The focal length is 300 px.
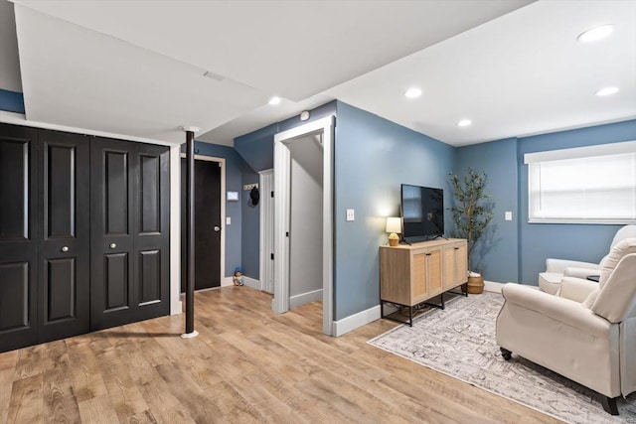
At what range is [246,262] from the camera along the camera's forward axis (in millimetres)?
5098

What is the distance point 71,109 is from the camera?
7.83 ft

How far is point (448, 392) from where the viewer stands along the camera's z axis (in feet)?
6.72

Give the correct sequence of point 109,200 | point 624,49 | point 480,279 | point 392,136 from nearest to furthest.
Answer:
point 624,49 < point 109,200 < point 392,136 < point 480,279

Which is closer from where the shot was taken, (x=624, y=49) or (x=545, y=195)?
(x=624, y=49)

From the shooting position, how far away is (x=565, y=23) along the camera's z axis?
1.88m

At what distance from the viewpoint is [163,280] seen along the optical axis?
3.56m

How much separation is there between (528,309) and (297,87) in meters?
2.27

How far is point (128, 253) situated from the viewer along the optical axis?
3.31m

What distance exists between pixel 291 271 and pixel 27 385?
2.50 m

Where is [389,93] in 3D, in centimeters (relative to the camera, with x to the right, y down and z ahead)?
(70, -116, 295)

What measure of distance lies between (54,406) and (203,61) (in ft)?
7.55

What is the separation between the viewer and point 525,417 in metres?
1.80

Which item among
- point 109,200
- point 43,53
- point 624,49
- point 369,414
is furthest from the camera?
point 109,200

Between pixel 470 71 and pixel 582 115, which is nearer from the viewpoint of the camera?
pixel 470 71

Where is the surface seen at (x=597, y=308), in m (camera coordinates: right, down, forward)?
(1.73, 0.60, 1.87)

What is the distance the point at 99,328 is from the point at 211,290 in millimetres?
1735

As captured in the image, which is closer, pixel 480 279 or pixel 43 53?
pixel 43 53

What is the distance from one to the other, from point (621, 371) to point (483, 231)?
3202 mm

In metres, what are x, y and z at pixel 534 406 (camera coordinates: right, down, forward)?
(1.36, 1.22, 1.89)

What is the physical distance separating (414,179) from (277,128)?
1.98 meters

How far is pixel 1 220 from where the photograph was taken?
2.64 metres

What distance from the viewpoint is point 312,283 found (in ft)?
13.9
